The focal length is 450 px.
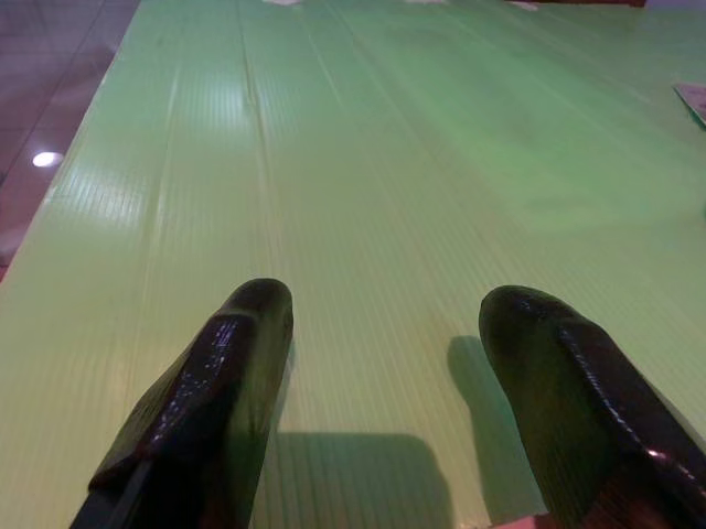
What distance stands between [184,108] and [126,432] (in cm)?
21.5

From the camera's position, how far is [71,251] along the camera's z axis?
153mm

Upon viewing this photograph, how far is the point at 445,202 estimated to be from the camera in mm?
193

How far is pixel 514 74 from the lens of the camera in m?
0.328

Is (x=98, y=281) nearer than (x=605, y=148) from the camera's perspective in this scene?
Yes

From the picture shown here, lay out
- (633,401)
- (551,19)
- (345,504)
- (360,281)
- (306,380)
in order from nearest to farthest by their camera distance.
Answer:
(633,401), (345,504), (306,380), (360,281), (551,19)

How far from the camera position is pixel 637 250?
7.11 inches

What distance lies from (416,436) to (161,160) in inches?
6.44

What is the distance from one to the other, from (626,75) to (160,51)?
1.160ft

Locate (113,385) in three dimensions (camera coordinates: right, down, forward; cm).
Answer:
(-6.5, 3.3, 11.6)

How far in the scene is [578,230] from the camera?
18.7cm

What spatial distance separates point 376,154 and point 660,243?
0.427ft

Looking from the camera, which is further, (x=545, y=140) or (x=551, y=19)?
(x=551, y=19)

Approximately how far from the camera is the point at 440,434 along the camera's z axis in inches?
4.45

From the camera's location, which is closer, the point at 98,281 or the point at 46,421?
the point at 46,421

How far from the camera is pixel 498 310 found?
0.105m

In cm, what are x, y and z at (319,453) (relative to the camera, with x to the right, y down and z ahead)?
(-1.0, 4.6, 10.7)

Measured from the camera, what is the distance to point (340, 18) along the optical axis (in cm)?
39.7

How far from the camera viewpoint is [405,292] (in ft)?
0.493

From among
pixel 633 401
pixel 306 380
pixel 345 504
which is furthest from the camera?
pixel 306 380

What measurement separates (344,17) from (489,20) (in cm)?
14.8

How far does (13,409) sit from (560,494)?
124 mm

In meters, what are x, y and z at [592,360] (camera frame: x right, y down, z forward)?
(0.036, 0.015, 0.068)
